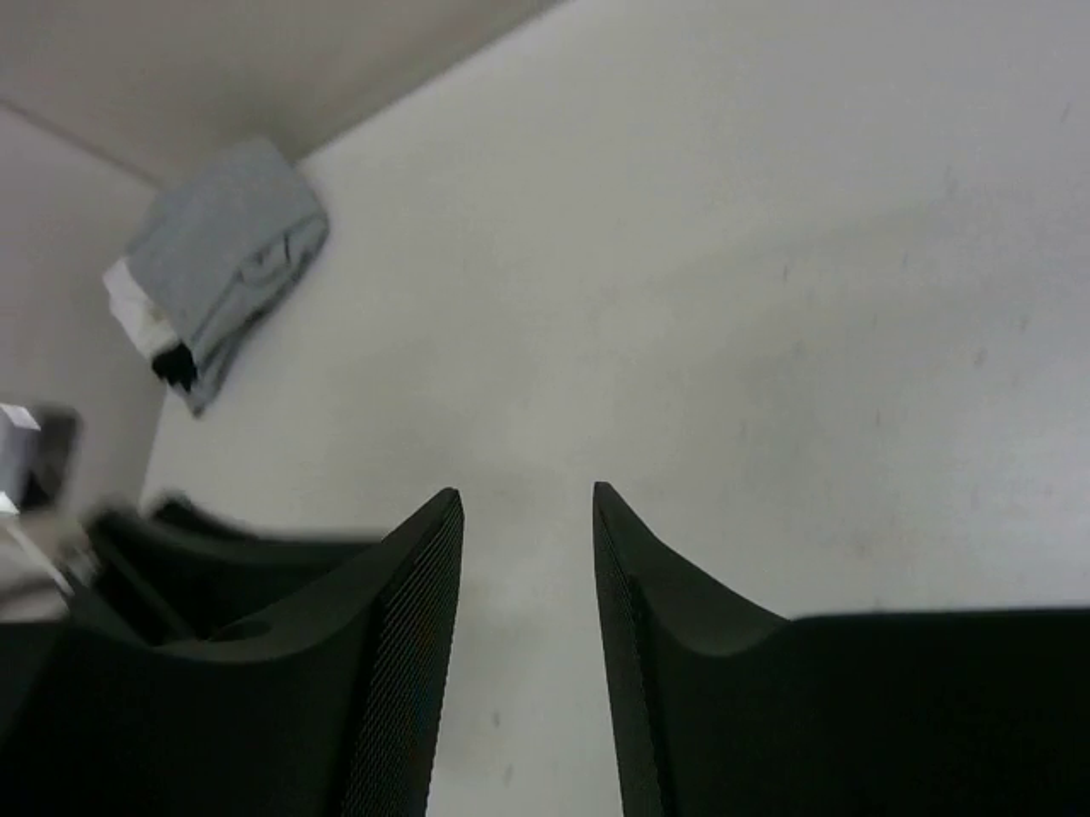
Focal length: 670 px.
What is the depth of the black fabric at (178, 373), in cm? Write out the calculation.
True size ~ 4.2 cm
Edge pixels: (166, 351), (187, 390)
Apparent size = sqrt((187 - 166)**2 + (390 - 351)**2) = 44 px
Distance from the camera = focal length * true size / apparent size = 670 * 4.2 / 44 = 64.0 cm
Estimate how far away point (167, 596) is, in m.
0.24
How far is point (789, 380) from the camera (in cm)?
30.7
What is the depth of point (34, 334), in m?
0.71
